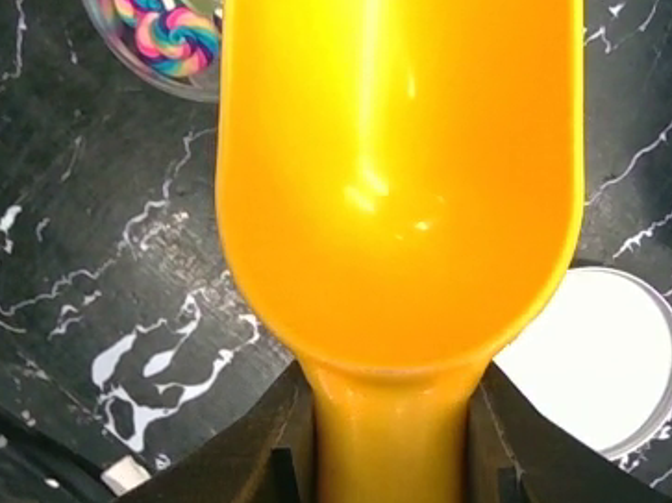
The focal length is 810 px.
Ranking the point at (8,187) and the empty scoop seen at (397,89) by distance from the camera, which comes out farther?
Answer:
The point at (8,187) is further.
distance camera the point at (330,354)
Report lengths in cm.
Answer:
I'd say 11.8 cm.
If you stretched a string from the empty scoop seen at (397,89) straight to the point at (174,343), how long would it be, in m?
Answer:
That's roughly 0.209 m.
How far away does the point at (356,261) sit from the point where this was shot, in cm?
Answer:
Around 13.9 cm.
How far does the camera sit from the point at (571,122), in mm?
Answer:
127 mm or so.
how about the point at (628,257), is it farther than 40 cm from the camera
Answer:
No
